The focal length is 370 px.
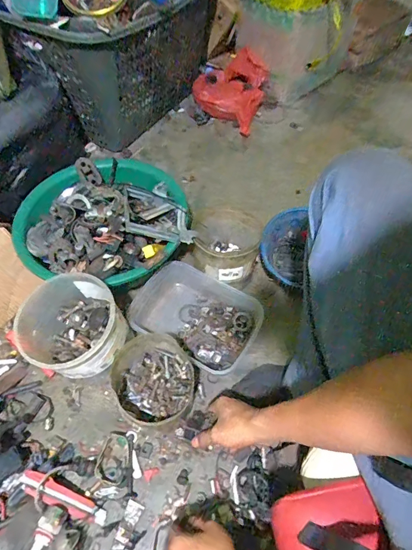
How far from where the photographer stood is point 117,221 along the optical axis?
0.692 m

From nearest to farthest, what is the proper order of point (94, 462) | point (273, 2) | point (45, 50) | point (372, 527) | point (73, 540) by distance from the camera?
1. point (372, 527)
2. point (73, 540)
3. point (94, 462)
4. point (45, 50)
5. point (273, 2)

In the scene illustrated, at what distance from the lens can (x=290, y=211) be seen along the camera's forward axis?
2.573 ft

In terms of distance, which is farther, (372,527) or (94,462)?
(94,462)

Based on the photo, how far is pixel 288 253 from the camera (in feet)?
2.646

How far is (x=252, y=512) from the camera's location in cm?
58.5

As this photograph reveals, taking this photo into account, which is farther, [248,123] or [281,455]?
[248,123]

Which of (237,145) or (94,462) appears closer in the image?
(94,462)

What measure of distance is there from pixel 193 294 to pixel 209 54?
83.2 cm

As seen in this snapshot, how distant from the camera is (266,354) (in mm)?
733

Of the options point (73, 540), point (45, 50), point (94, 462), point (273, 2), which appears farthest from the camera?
point (273, 2)

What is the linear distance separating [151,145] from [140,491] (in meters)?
0.853

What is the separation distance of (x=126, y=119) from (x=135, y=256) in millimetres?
481

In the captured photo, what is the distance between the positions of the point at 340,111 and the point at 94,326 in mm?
914

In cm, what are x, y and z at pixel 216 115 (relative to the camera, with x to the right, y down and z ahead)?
(3.2, -48.5, 112.0)

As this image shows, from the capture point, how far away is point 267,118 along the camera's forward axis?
1.063 metres

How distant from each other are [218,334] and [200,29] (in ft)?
2.852

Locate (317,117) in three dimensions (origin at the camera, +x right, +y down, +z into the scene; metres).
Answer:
(0.327, -0.463, 1.082)

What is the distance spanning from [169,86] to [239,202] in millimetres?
388

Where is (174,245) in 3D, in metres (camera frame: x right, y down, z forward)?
(-0.062, -0.057, 0.709)

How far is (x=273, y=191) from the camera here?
103.9cm

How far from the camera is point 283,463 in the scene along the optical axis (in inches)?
24.01

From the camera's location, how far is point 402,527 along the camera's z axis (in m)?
0.365
